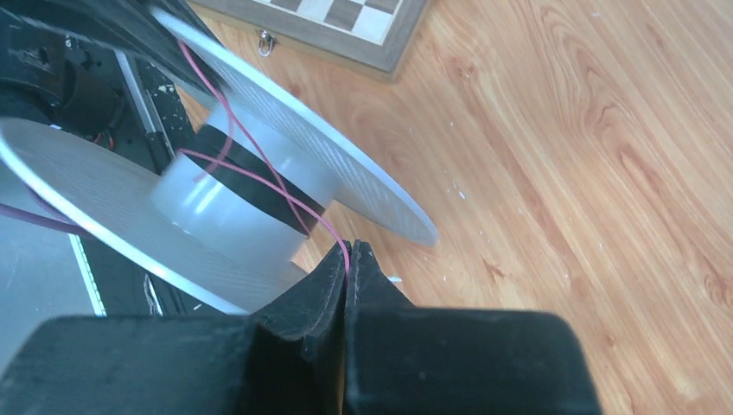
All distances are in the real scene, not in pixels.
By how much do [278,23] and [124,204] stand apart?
0.963ft

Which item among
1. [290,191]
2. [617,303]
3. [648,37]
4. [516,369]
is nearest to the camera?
[516,369]

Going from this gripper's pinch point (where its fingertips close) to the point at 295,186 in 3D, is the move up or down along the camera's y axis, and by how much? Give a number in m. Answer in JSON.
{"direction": "up", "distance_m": 0.027}

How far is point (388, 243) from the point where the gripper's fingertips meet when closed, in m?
0.20

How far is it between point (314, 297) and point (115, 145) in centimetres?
40.2

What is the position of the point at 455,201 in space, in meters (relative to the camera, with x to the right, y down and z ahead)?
(0.087, -0.004, 0.348)

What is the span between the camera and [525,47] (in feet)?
1.18

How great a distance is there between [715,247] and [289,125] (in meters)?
0.38

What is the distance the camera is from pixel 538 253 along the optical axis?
333mm

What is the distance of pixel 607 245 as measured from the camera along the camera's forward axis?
0.33m

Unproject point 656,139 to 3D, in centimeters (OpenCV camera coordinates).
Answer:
(26.7, -6.0, 33.3)

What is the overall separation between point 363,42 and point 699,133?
31.6cm

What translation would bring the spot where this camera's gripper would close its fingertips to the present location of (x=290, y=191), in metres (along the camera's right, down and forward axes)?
(-0.028, -0.024, 0.023)

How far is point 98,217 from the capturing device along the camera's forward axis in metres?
0.11

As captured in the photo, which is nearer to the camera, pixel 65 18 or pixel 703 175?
pixel 65 18

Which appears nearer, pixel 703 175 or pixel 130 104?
pixel 703 175

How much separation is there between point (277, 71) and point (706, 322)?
1.490ft

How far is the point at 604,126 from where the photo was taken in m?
0.34

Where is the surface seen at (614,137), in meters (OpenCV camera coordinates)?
(0.231, -0.062, 0.338)

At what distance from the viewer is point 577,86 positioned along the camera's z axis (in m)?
0.35

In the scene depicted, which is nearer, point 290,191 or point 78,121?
point 290,191

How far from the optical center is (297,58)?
1.269 feet

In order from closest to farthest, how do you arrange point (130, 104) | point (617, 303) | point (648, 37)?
point (617, 303) → point (648, 37) → point (130, 104)

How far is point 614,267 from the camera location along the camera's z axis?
323 millimetres

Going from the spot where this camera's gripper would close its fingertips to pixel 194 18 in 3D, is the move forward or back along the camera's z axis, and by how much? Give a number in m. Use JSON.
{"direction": "back", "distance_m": 0.026}

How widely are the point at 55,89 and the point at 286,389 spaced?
0.36 metres

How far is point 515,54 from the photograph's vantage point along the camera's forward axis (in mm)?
359
